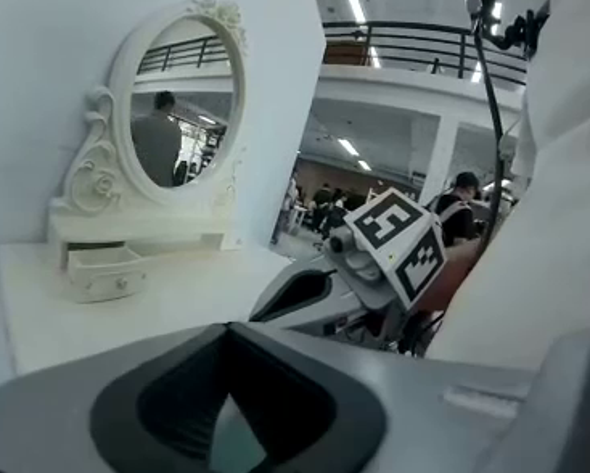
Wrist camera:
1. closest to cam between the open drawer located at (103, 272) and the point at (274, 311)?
point at (274, 311)
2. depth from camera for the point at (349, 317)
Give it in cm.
22.8
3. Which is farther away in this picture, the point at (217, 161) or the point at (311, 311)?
point at (217, 161)
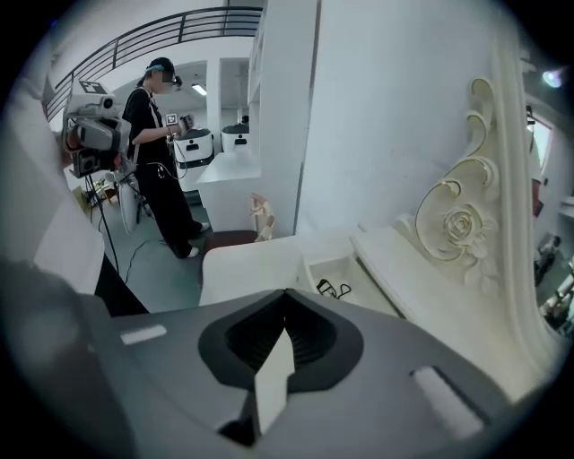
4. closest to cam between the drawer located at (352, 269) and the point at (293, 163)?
drawer located at (352, 269)
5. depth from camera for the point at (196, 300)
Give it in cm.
93.8
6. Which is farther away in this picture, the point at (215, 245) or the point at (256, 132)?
point at (256, 132)
